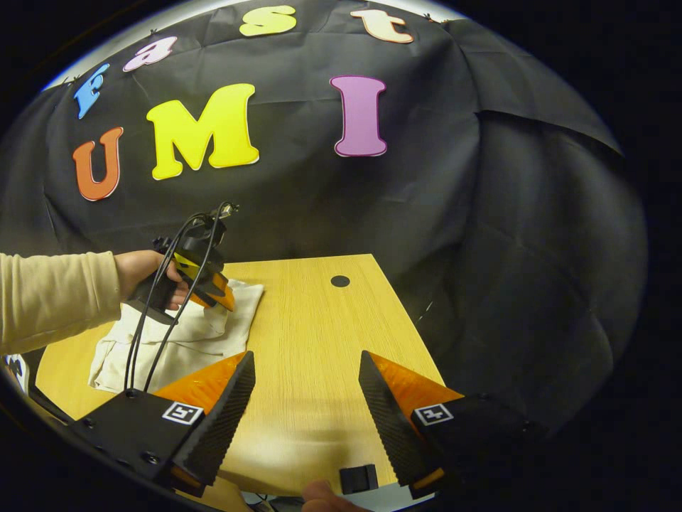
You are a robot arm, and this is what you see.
Q1. If I'm looking through this camera, how far away is the spot at (415, 174) (inches)?
A1. roughly 27.1 in

Q2. I'm trying to figure out if the spot at (334, 390) or the spot at (306, 301) is closer to the camera. Which?
A2. the spot at (334, 390)

Q3. Need to know the nearer one: the spot at (302, 406) or the spot at (155, 130).
A3. the spot at (302, 406)

Q4. What's the camera's distance to the spot at (421, 333) (inches)?
A4. roughly 42.8 in

Q5. what depth is the spot at (376, 135) at
I need it in inches.
A5. roughly 23.5 in

Q6. Please give distance of the spot at (302, 406) from the spot at (415, 174). I need it in inches.
A6. roughly 30.4 in

Q7. I'm wondering how far the spot at (334, 390) is from the spot at (421, 333). I need it in inches.
A7. roughly 34.6 in

